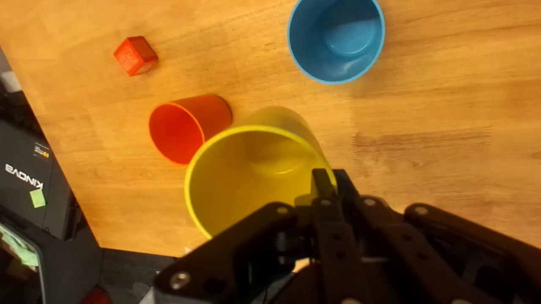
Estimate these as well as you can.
Using the usual image convention with the origin at the top-left corner, which has a smaller row index: the small red block @ 136,56 or the orange-red cup @ 188,128? Return JSON.
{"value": "the small red block"}
To put a marker next to the blue cup @ 337,26 on the side farthest from the orange-red cup @ 188,128, should it go on the left or right of the blue cup @ 337,26 in the photo? Return JSON.
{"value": "right"}
If the camera moved only as far as the yellow cup @ 250,167 is away, would it still fall short of the small red block @ 136,56? Return JSON.
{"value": "yes"}
Would cropping away the right half of this picture keep the small red block @ 136,56 in view? Return JSON.
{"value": "yes"}
Suppose you stand behind the camera facing the same way. Which shoulder, left or right, is the orange-red cup @ 188,128 closer to? Return JSON.
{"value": "left"}
